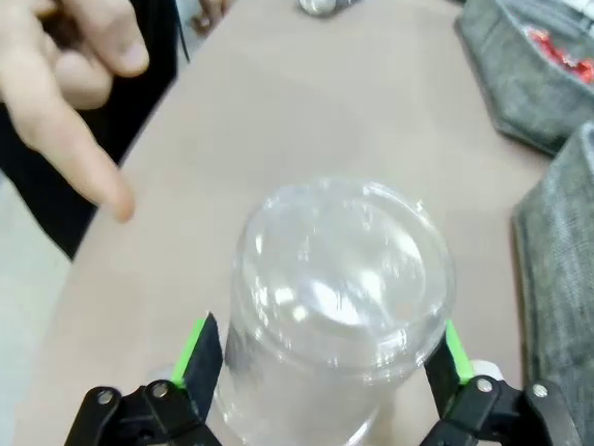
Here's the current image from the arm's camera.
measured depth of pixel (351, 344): 10 centimetres
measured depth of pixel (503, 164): 28 centimetres
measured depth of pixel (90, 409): 8 centimetres
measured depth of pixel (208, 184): 23 centimetres
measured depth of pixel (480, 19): 36 centimetres
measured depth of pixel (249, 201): 23 centimetres
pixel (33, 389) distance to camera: 15 centimetres
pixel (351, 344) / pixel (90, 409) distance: 7 centimetres
